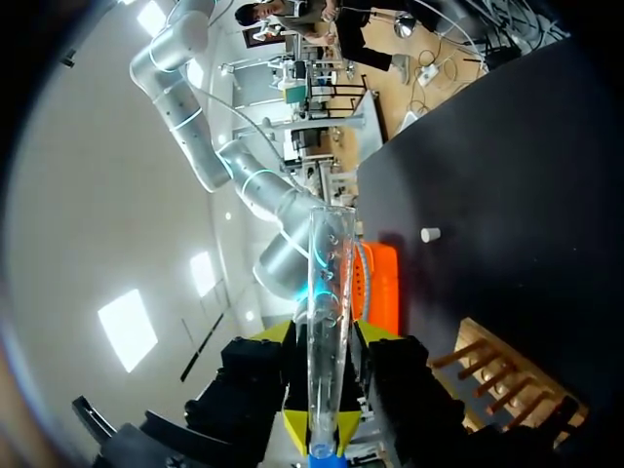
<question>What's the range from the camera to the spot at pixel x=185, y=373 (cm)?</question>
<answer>170.6 centimetres from the camera.</answer>
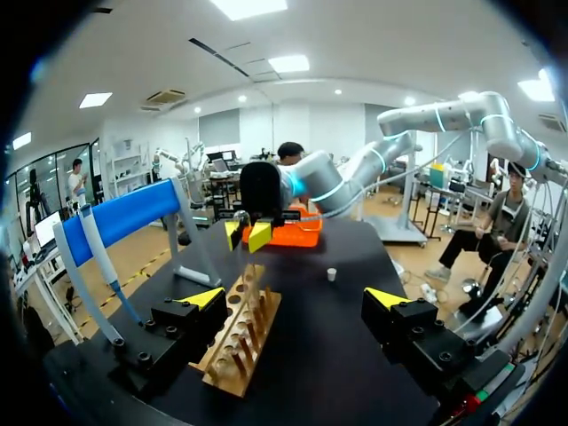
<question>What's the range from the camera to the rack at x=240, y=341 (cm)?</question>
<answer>21.8 centimetres from the camera.</answer>
